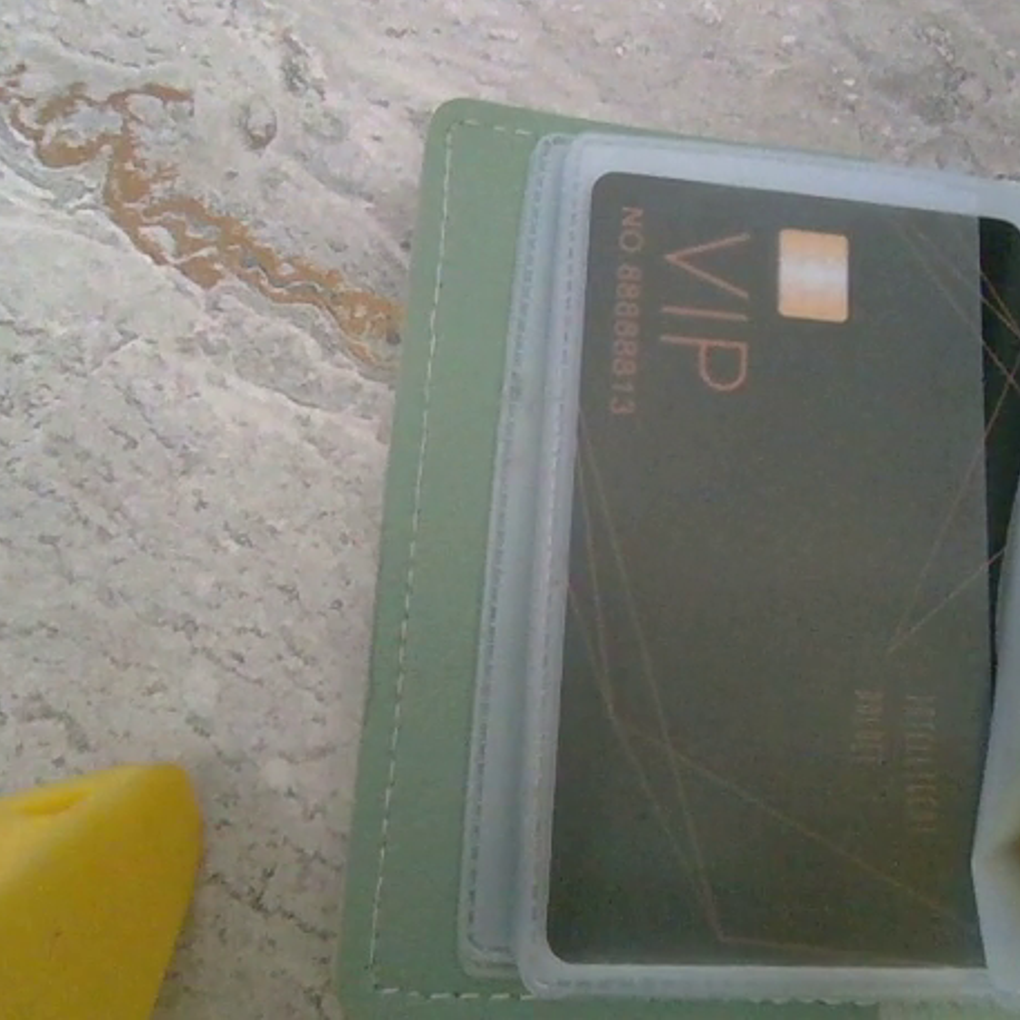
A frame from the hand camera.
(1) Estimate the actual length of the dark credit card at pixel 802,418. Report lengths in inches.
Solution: That's around 3.4 inches.
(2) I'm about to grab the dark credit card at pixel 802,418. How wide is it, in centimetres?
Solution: About 4.7 centimetres across.
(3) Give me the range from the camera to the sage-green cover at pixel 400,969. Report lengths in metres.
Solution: It's roughly 0.093 metres from the lens.
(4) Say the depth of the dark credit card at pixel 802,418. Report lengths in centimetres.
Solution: Roughly 10.0 centimetres from the viewpoint.
